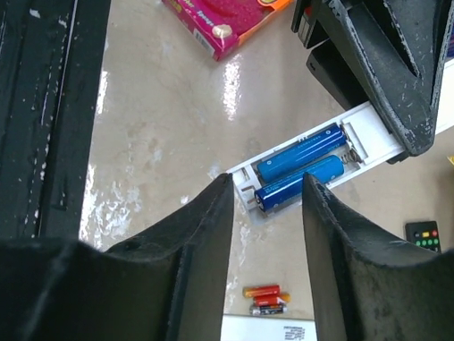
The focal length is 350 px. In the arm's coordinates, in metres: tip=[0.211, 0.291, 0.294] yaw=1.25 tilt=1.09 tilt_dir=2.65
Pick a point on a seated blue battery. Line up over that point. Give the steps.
Seated blue battery: at (315, 146)
Spot straight below the gripper: (261, 181)
Gap right in the image ≈ 0.024 m
Gap up in the image ≈ 0.016 m
Image right, in the arm's axes = (cos(yaw), sin(yaw)) = (cos(1.25), sin(1.25)) = (0.315, 0.949)
Image up, in the arm's axes = (-sin(yaw), cos(yaw)) = (-0.949, 0.315)
Move = gap right · image right + gap up · image up = 0.024 · (0.315, 0.949) + 0.016 · (-0.949, 0.315) = (-0.008, 0.028) m
Goal = tip + move = (0.211, 0.291) + (-0.008, 0.028) = (0.203, 0.319) m
Distance to move = √((-0.008)² + 0.028²) = 0.029 m
Lined up before the move (within 0.02 m)? 0.029 ≥ 0.02, so no
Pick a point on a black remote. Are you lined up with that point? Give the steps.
Black remote: at (421, 233)
Spot straight below the gripper: (261, 181)
Gap right in the image ≈ 0.301 m
Gap up in the image ≈ -0.050 m
Image right, in the arm's axes = (cos(yaw), sin(yaw)) = (cos(1.25), sin(1.25)) = (0.315, 0.949)
Image up, in the arm's axes = (-sin(yaw), cos(yaw)) = (-0.949, 0.315)
Move = gap right · image right + gap up · image up = 0.301 · (0.315, 0.949) + (-0.050) · (-0.949, 0.315) = (0.142, 0.270) m
Goal = tip + move = (0.211, 0.291) + (0.142, 0.270) = (0.353, 0.561) m
Distance to move = √(0.142² + 0.270²) = 0.305 m
Lined up (within 0.02 m)? 0.305 ≥ 0.02, so no
